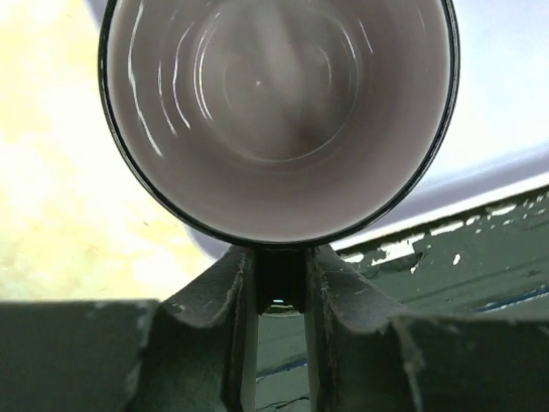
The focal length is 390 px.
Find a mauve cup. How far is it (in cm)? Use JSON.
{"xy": [279, 75], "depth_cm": 14.5}
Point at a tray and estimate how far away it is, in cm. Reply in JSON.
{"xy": [523, 133], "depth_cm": 21.1}
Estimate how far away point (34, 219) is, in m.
0.218
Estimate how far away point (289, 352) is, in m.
0.247
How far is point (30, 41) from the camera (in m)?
0.192
